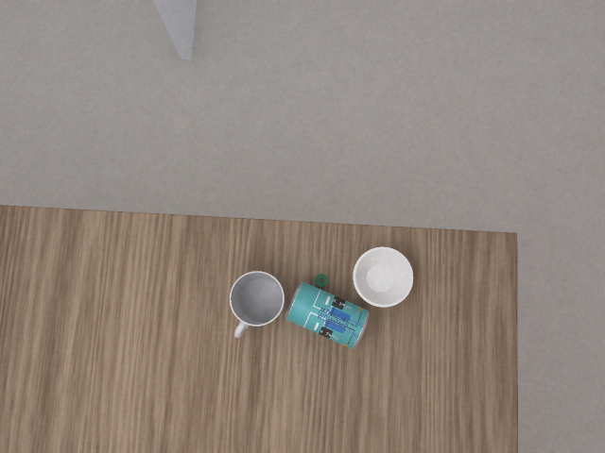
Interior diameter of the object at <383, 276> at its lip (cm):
9 cm
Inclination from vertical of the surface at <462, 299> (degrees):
90 deg
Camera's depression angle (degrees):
81 deg
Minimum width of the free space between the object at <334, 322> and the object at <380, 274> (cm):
1 cm
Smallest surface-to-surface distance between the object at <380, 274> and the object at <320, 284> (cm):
5 cm
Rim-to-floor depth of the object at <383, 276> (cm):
3 cm
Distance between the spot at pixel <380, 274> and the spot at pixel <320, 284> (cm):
10 cm
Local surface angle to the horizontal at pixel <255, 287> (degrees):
0 deg
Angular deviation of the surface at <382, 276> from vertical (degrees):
90 deg
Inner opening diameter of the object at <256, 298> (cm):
8 cm
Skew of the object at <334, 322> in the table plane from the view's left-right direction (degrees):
24 deg
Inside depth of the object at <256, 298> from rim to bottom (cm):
10 cm
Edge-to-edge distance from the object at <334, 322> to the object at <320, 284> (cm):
1 cm
